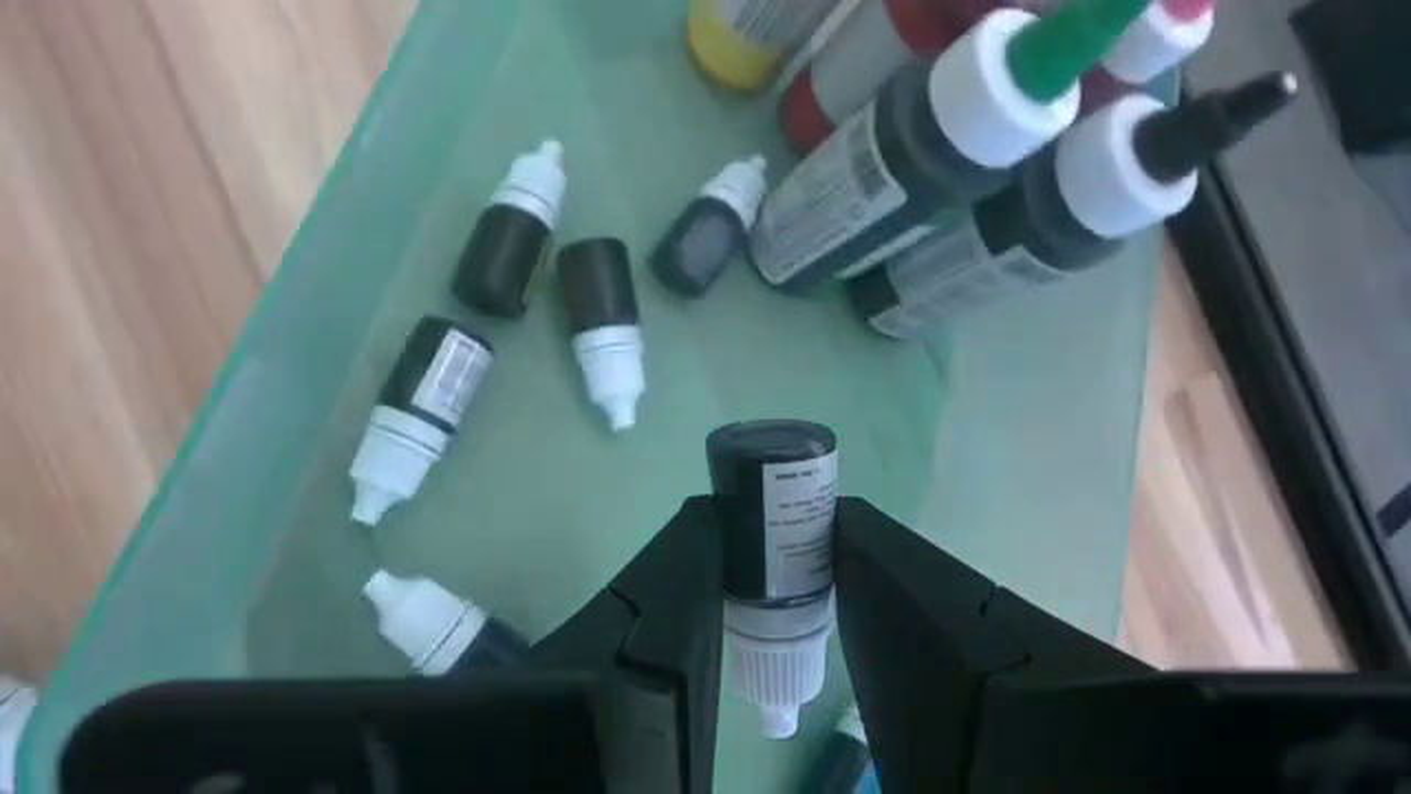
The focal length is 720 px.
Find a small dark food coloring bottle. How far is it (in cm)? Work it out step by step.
Pixel: (444, 362)
Edges: (359, 522), (461, 329)
Apparent span = sqrt((461 - 359)^2 + (522 - 329)^2) = 218 px
Actual span ≈ 4.8 cm
Distance from the camera = focal length * actual span / apparent span = 720 * 4.8 / 218 = 15.9 cm
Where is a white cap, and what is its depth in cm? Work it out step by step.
Pixel: (404, 442)
Edges: (362, 523), (415, 417)
Apparent span = sqrt((415 - 362)^2 + (523 - 417)^2) = 119 px
Actual span ≈ 2.6 cm
Distance from the camera = focal length * actual span / apparent span = 720 * 2.6 / 119 = 15.7 cm
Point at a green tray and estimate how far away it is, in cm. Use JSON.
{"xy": [982, 417], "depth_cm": 22.6}
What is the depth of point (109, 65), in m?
0.17
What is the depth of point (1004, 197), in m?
0.17
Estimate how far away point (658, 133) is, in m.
0.21
